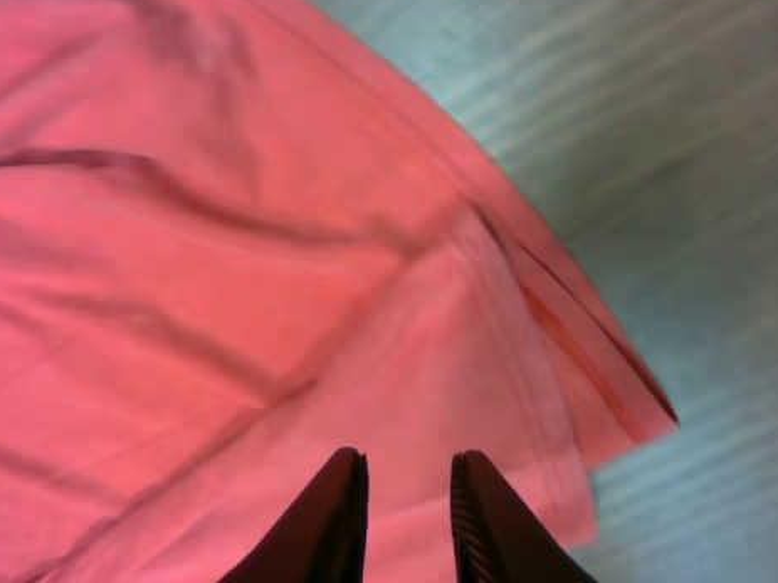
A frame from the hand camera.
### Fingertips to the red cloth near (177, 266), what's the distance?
~19.4 cm

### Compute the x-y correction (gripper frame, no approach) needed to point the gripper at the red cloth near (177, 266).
10.7 cm to the left, 2.8 cm down

